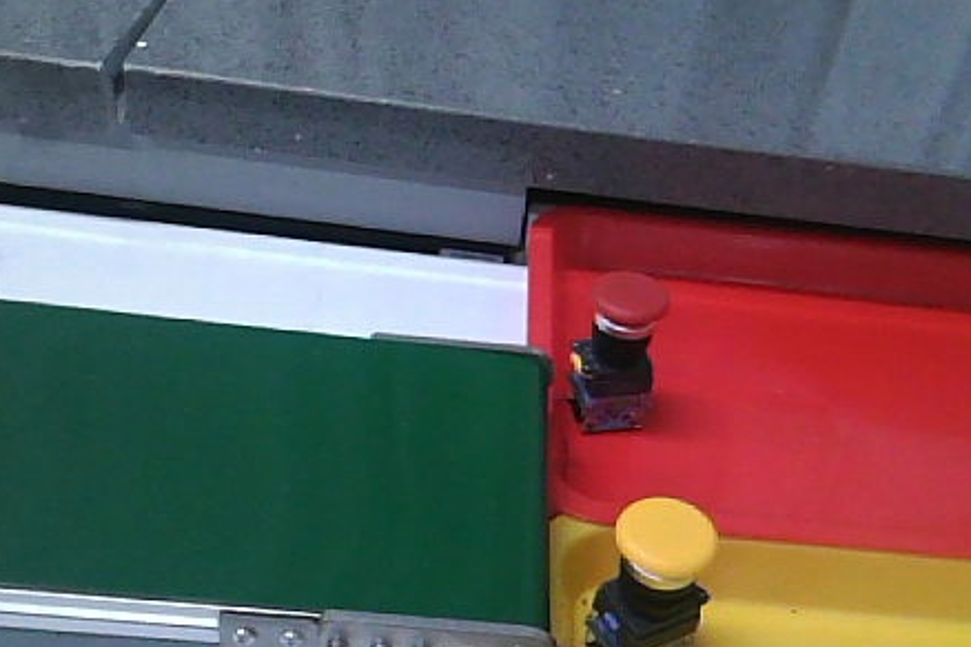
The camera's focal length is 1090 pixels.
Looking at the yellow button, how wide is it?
About 1.4 inches across.

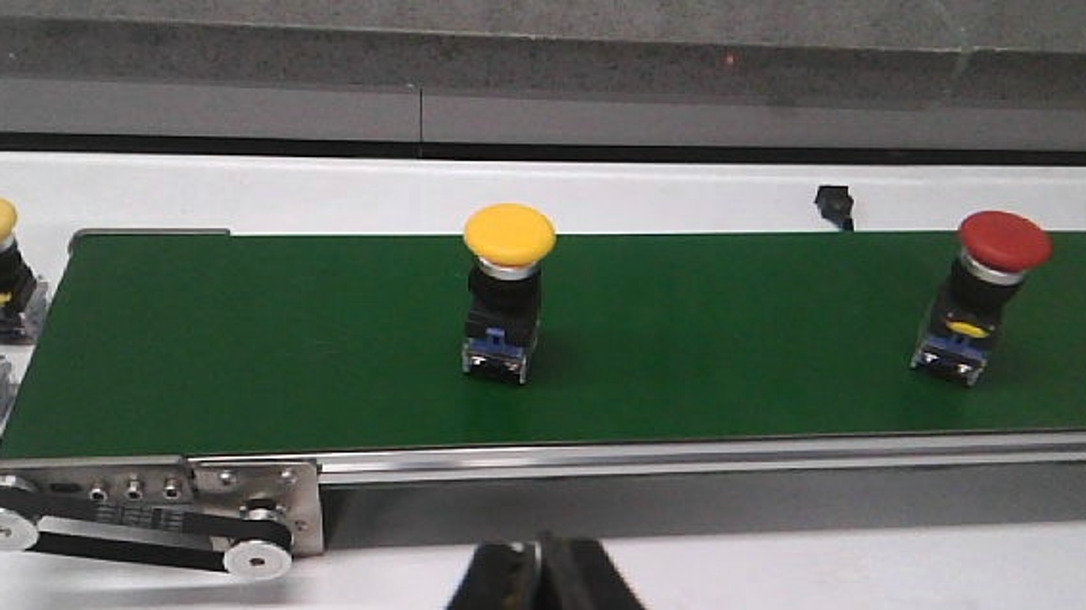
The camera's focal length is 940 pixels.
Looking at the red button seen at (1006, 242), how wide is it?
About 1.4 inches across.

